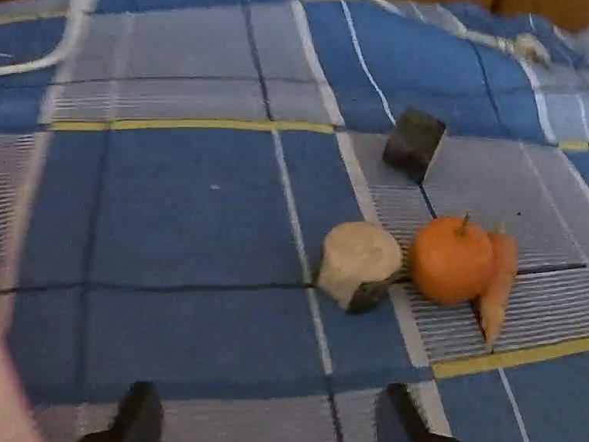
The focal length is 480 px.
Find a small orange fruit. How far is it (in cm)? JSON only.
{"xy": [449, 255], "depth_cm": 18.9}
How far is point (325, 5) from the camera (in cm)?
34.4
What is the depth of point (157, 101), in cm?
26.9
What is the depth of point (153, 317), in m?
0.19
